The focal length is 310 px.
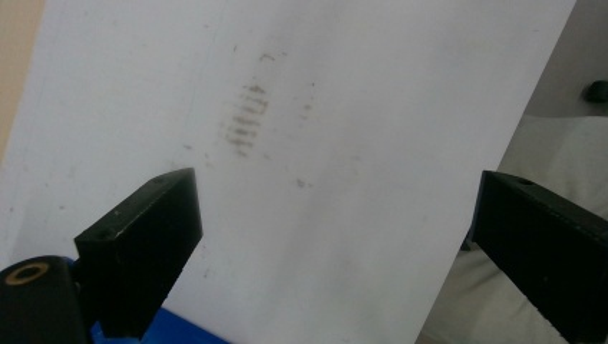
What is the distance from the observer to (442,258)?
0.293 meters

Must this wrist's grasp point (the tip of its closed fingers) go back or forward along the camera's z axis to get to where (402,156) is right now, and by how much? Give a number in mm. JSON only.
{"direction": "forward", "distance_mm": 180}

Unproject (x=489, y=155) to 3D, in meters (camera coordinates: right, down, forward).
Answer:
(0.169, -0.015, 0.282)

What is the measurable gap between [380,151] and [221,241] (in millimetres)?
187

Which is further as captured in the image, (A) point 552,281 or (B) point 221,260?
(B) point 221,260

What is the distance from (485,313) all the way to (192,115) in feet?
1.448

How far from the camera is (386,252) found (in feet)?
0.986

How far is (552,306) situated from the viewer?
69 mm

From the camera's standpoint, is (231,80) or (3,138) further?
(3,138)

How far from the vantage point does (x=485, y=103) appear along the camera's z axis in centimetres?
28.0

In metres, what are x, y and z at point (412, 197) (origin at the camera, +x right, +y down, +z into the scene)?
(0.102, 0.023, 0.294)

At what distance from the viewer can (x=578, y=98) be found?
881 millimetres

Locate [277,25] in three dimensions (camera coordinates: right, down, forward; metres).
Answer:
(-0.026, -0.145, 0.304)

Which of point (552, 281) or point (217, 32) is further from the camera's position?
point (217, 32)

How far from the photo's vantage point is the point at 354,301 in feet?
1.010

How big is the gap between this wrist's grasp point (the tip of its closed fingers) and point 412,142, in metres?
0.203

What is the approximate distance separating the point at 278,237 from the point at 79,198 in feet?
0.770

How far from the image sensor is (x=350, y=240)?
30.5cm

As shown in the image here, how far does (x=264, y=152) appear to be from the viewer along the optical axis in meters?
0.313

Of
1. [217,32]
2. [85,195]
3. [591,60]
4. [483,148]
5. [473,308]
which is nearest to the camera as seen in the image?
[483,148]

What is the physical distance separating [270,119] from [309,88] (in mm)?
49

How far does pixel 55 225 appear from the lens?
358 mm

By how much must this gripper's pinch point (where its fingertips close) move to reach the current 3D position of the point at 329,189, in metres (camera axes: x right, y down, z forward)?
(0.015, 0.010, 0.192)

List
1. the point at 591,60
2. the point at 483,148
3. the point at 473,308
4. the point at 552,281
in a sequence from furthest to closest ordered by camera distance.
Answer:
the point at 591,60 > the point at 473,308 > the point at 483,148 > the point at 552,281

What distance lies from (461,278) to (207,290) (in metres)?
0.342

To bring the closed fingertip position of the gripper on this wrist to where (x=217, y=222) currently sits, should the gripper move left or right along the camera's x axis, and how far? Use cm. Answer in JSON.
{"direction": "left", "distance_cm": 10.1}

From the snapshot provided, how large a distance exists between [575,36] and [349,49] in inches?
37.95
